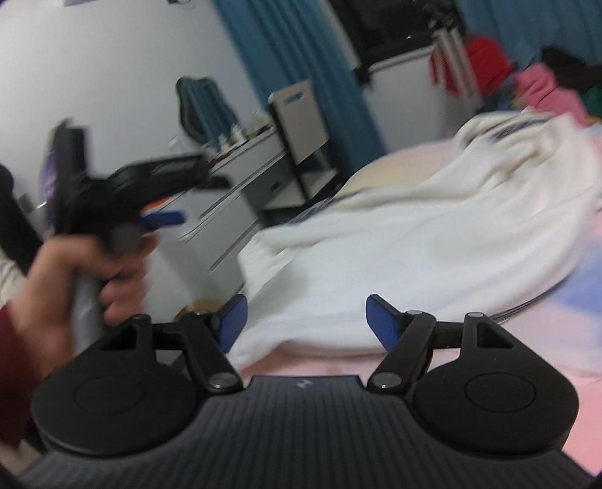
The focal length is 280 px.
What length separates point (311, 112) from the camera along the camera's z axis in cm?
132.2

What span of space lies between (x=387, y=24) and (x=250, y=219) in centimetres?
146.5

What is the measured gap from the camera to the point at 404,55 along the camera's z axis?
1.346m

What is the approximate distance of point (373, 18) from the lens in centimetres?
133.7

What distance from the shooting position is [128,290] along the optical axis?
0.180 meters

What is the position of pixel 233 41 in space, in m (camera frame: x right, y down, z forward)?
(-0.530, -1.433, 1.644)

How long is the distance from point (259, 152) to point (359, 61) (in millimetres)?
953

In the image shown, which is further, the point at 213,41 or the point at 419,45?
the point at 213,41

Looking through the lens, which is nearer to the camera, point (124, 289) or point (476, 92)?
point (124, 289)

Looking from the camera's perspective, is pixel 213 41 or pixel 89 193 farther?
pixel 213 41

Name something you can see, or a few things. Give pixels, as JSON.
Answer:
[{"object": "white garment", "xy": [414, 241]}]

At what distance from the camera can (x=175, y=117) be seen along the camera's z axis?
4.508 ft

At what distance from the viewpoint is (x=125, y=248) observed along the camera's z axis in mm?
182

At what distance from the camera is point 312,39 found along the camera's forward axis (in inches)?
56.47

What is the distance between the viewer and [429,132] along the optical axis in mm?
1569

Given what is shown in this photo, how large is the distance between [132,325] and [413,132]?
6.115 ft

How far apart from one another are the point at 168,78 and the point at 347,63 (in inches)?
42.57

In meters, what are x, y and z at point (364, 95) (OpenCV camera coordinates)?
(0.381, -0.915, 1.639)
